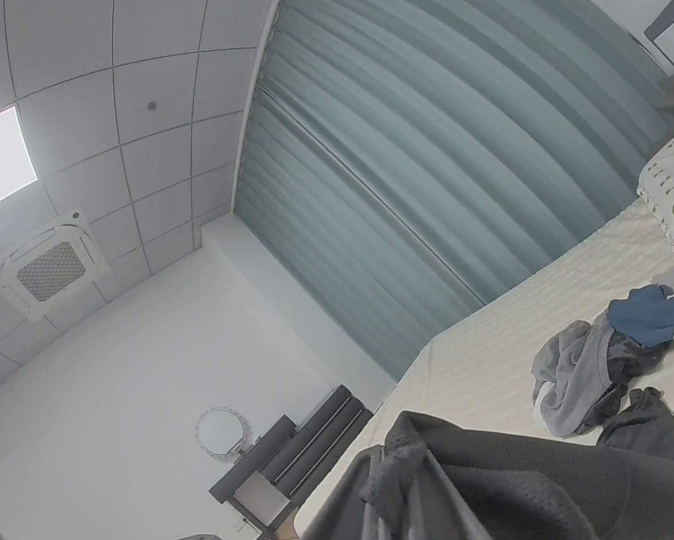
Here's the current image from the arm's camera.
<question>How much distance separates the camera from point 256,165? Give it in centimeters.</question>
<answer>Close to 293.0 centimeters.</answer>
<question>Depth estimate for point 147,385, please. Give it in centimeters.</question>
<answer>Maybe 275.1 centimeters.</answer>
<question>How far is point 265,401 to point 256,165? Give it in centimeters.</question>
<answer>Roughly 242.6 centimeters in a straight line.</answer>
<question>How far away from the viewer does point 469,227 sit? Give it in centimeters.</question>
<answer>Its depth is about 176.5 centimeters.</answer>
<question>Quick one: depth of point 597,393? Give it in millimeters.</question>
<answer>Close to 373 millimeters.</answer>
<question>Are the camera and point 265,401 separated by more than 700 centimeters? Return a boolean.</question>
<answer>false</answer>
